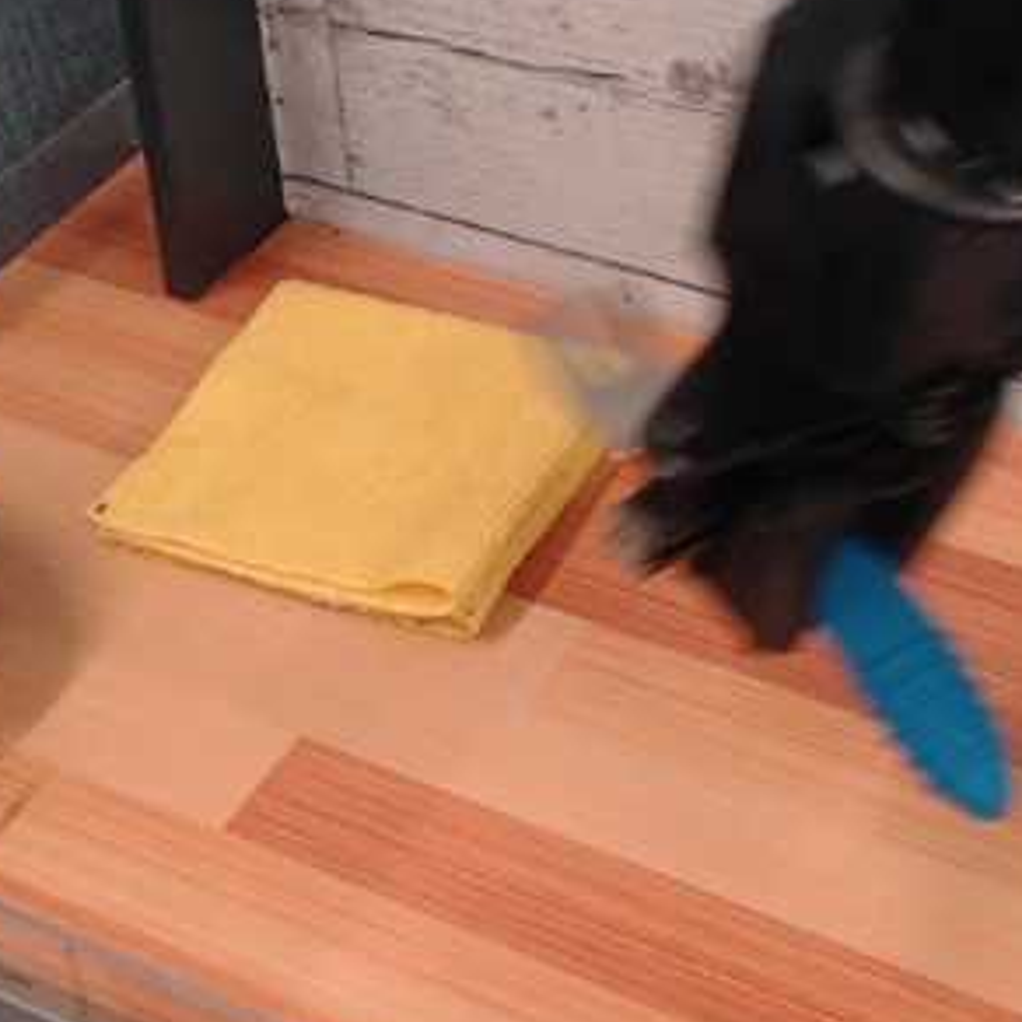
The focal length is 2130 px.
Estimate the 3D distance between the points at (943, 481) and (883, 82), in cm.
9.0
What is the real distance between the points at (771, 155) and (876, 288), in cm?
2.8
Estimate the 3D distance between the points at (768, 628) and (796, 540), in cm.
3.1
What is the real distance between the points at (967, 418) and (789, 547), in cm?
4.2
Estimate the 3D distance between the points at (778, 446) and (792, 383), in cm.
1.2
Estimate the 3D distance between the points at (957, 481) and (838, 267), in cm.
6.4
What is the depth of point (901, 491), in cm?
40.0
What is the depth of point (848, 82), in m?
0.322
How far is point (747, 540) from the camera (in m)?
0.385
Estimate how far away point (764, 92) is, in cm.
33.6
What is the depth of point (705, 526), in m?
0.356
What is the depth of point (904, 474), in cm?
39.7
